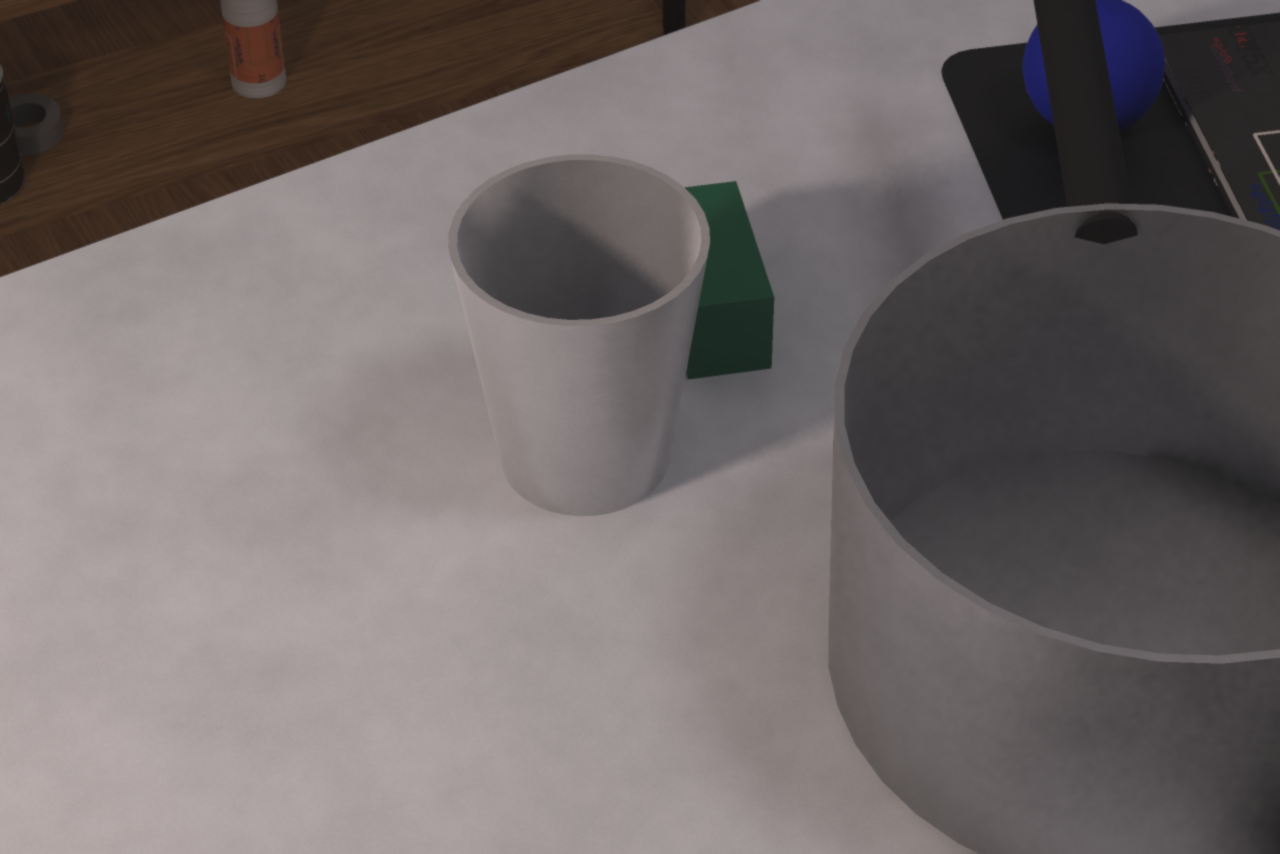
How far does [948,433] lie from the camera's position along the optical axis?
3.142 feet

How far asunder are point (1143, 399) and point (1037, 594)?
8.4 centimetres

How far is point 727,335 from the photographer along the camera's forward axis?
1.01 metres

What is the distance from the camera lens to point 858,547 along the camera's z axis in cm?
83.3

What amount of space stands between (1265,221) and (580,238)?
28.2cm

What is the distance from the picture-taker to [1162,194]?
1.09 metres

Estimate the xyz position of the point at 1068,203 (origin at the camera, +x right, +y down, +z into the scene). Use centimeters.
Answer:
(14.5, -7.5, 92.4)

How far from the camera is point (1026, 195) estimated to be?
1093mm

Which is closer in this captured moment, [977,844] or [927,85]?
[977,844]

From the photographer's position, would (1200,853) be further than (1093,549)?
No

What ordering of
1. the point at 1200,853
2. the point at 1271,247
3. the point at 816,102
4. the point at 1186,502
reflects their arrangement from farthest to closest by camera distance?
the point at 816,102, the point at 1186,502, the point at 1271,247, the point at 1200,853

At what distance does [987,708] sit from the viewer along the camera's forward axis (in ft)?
2.67

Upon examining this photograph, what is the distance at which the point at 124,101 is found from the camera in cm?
223.6

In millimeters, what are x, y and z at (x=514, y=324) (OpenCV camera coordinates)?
(-41, -34, 895)

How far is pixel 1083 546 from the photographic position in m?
0.95

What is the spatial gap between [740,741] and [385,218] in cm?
29.6

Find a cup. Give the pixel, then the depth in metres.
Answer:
[581,377], 0.909 metres

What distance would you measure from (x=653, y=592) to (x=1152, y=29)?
32.9 cm
